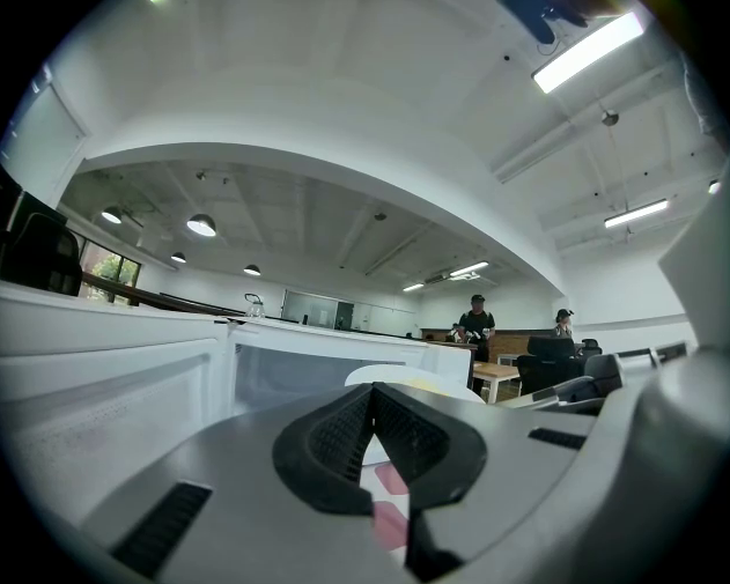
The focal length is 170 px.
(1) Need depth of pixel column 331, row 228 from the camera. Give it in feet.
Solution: The depth is 13.8 ft.
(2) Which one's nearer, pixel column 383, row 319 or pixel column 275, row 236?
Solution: pixel column 275, row 236
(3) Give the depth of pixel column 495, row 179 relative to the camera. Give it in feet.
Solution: It's 6.5 ft away.
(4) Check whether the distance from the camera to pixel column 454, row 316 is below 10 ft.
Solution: no
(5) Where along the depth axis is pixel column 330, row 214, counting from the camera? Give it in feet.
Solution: It's about 12.1 ft away.
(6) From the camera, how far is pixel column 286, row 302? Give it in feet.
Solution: 17.0 ft, roughly.
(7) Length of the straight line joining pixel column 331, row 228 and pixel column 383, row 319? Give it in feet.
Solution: Close to 10.8 ft.
